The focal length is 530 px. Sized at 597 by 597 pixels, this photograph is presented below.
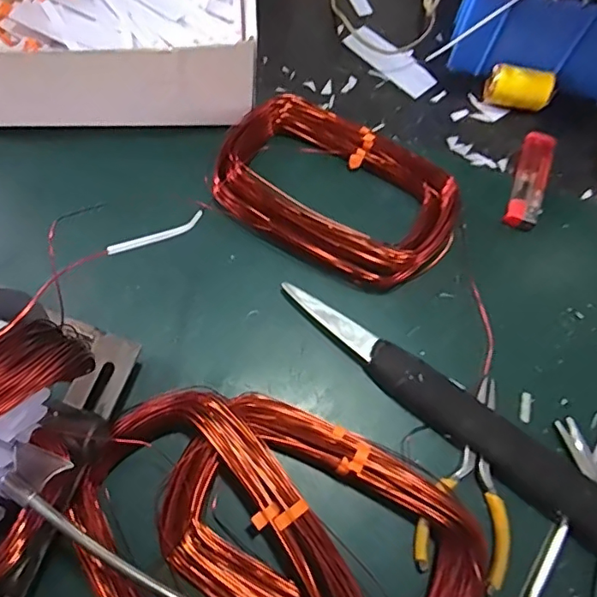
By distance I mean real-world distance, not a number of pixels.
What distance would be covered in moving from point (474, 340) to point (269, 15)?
359mm

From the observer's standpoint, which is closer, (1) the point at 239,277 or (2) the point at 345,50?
(1) the point at 239,277

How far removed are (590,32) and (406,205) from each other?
0.603 ft

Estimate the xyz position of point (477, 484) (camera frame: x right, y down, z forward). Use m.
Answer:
(0.107, 0.113, 0.336)

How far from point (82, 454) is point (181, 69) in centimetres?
26.7

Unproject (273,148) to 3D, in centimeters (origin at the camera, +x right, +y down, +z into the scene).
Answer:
(-2.2, -12.0, 42.5)

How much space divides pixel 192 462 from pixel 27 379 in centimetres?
15.9

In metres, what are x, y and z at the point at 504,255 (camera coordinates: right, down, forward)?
(0.147, -0.031, 0.406)

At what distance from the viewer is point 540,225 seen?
0.420m

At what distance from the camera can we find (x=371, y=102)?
0.462m

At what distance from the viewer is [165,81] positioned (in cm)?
37.7

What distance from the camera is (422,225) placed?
396mm

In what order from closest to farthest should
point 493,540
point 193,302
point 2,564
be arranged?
point 2,564 → point 493,540 → point 193,302

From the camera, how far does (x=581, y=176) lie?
445mm

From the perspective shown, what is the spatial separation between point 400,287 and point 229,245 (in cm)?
12.7

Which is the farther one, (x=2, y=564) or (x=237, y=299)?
(x=237, y=299)

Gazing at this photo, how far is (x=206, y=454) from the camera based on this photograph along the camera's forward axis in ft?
1.028

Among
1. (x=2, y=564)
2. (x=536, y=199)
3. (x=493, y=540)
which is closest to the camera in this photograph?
(x=2, y=564)

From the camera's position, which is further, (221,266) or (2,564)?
(221,266)

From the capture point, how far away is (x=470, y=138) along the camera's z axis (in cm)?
45.5

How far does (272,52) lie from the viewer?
1.567 feet

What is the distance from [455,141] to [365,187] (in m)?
0.092

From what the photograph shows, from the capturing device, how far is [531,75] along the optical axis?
0.445 m
